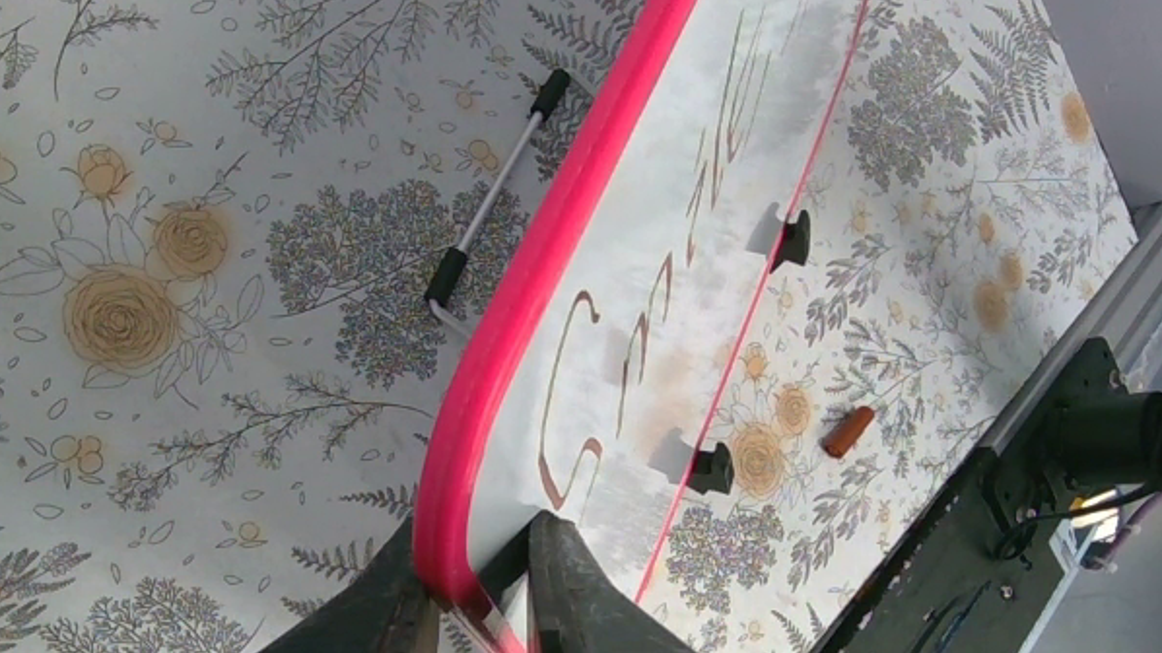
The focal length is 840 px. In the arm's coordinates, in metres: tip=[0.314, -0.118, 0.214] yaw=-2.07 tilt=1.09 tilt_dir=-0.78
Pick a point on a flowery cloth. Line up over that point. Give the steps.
Flowery cloth: pixel (162, 444)
Going straight down, the gripper lands at: (252, 544)
Error right in the image: about -0.035 m
Error up in the image: about 0.038 m
Image right, in the arm's axes = (cos(yaw), sin(yaw)) = (cos(-2.07), sin(-2.07)) = (-0.479, -0.878)
Image up, in the arm's axes = (-sin(yaw), cos(yaw)) = (0.878, -0.479)
Move = error right * image right + error up * image up = -0.035 * (-0.479, -0.878) + 0.038 * (0.878, -0.479) = (0.050, 0.013) m
Goal = tip + move = (0.314, -0.118) + (0.050, 0.013) = (0.364, -0.105) m
Length of the move = sqrt(0.050^2 + 0.013^2) = 0.052 m
Already lined up (within 0.02 m)? 0.052 >= 0.02, so no
